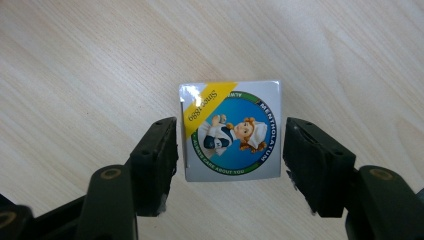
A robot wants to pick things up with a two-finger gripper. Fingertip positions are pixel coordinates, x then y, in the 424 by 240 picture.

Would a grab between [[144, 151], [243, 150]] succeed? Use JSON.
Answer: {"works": false, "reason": "finger_hits_object"}

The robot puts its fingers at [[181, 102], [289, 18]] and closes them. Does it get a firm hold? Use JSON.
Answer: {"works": false, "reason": "slips"}

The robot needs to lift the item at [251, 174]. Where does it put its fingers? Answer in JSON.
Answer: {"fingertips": [[170, 122], [285, 119]]}

